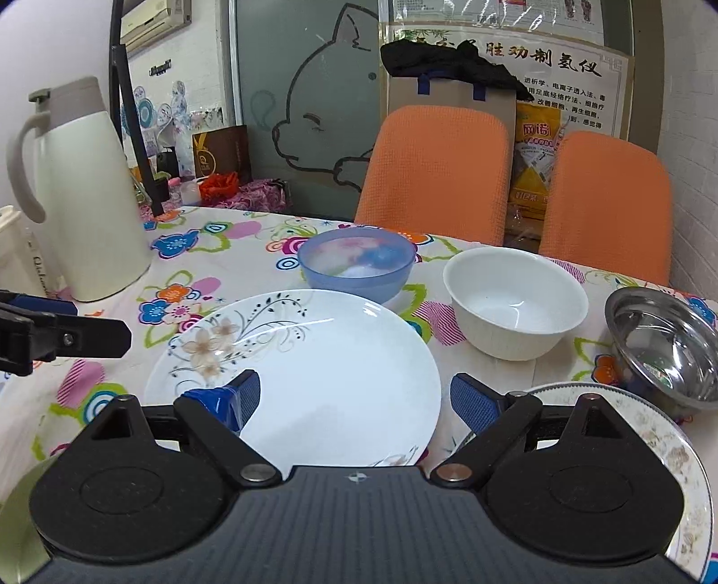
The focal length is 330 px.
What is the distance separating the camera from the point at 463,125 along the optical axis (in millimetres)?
708

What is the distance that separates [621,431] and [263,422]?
19.1 cm

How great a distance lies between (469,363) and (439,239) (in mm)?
204

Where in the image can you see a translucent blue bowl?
[357,265]

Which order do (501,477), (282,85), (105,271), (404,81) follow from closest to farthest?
(501,477), (105,271), (404,81), (282,85)

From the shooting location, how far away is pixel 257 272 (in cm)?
35.4

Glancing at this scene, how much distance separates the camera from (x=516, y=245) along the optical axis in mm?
942

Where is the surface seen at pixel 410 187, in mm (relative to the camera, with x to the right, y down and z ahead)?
(129, -264, 804)

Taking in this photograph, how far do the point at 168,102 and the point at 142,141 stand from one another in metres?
1.65

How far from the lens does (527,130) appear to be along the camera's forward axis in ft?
3.08

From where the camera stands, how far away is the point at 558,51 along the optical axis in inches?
31.18

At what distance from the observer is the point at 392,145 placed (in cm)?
79.9

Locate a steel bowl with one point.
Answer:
[664, 346]

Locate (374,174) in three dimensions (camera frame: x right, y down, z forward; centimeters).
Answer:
(4.1, -30.7, 83.3)

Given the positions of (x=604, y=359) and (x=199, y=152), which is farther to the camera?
(x=199, y=152)

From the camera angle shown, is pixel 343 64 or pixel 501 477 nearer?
pixel 501 477

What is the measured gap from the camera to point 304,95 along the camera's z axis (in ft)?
4.34

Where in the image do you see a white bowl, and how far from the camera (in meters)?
[516, 301], 0.275 meters

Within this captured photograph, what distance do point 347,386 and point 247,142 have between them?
162.0 cm

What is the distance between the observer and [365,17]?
1.02m
